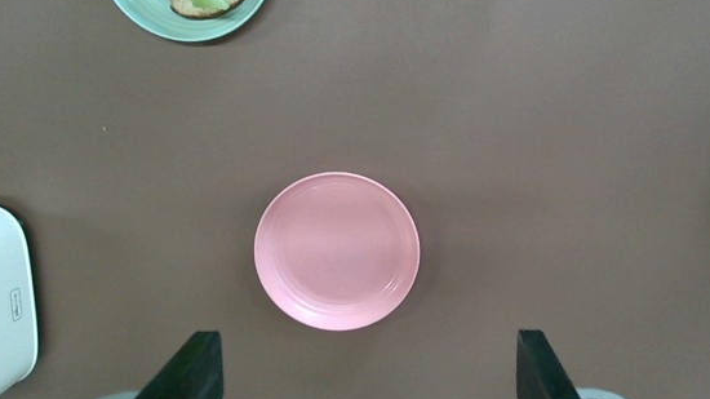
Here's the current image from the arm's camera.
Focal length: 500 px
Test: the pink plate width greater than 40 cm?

nope

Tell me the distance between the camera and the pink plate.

roughly 62 cm

